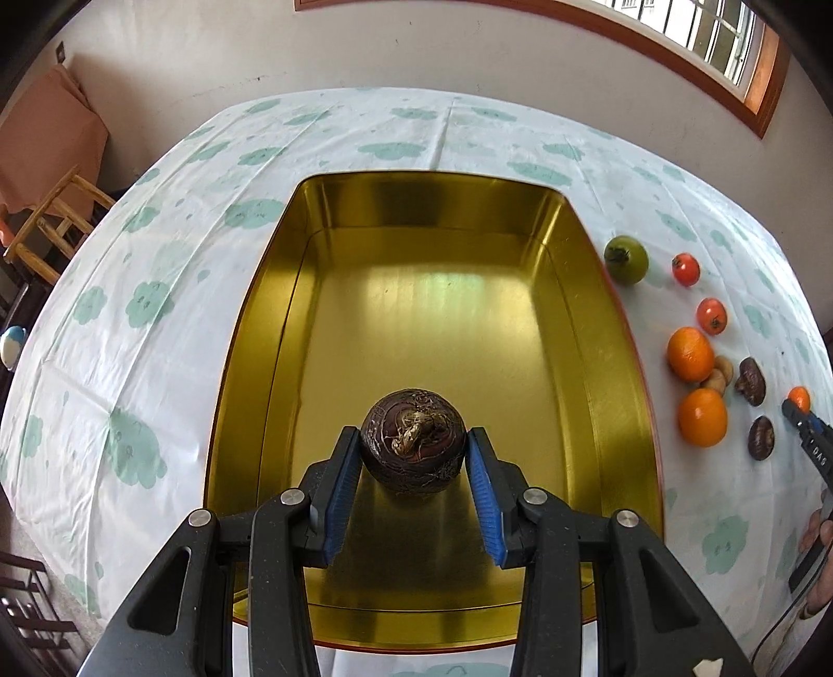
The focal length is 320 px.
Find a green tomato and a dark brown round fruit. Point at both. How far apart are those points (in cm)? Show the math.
Green tomato: at (626, 257), depth ≈ 18.6 cm
Dark brown round fruit: at (412, 431), depth ≈ 10.5 cm
Difference in the image plane ≈ 17.9 cm
Depth difference = 18.6 - 10.5 = 8.1 cm
Distance = √(difference in the image plane² + depth difference²) = √(17.9² + 8.1²) = 19.6 cm
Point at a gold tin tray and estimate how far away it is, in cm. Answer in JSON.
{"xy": [467, 287], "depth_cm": 19.6}
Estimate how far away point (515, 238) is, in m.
0.218
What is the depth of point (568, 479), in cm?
14.2
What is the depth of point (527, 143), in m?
0.316
